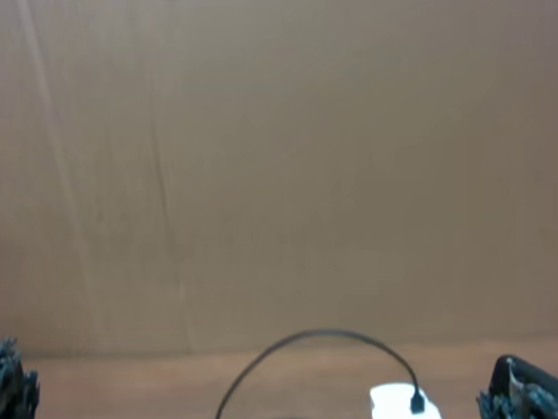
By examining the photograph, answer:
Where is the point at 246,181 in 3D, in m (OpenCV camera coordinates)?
(-0.045, -0.039, 0.626)

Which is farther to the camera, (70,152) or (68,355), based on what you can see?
(68,355)

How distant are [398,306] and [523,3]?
420 millimetres

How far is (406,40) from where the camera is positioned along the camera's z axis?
21.98 inches

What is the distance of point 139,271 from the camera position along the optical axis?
0.678 meters

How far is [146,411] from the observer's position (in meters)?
0.606

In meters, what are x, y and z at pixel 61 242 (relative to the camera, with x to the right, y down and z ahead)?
(-0.320, 0.048, 0.668)

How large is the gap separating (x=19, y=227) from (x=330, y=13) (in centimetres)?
52.8

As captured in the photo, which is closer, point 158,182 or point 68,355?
point 158,182

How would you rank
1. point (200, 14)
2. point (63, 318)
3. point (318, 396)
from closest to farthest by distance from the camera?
point (200, 14) → point (318, 396) → point (63, 318)

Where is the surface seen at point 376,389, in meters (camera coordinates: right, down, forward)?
(0.121, 0.223, 0.572)

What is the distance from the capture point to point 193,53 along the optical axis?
0.573 meters

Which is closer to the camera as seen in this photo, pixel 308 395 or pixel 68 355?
pixel 308 395

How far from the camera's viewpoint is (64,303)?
0.702m

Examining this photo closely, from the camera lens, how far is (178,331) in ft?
2.324

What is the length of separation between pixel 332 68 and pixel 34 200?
45.4cm

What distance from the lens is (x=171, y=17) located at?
0.561 m

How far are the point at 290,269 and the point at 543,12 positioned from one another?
44.9 cm

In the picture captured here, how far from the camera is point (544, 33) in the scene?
0.550 m

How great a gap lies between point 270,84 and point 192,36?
0.371 feet

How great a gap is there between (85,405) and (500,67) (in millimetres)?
698

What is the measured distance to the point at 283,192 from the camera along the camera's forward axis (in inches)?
24.75

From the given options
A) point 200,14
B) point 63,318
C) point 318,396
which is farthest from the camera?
point 63,318
